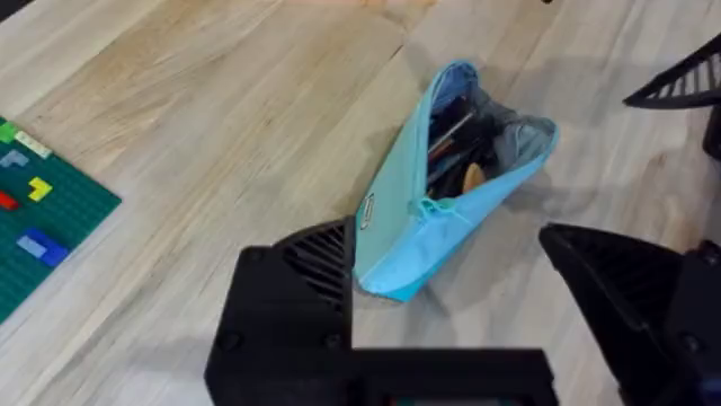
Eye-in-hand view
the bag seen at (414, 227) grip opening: 95 mm
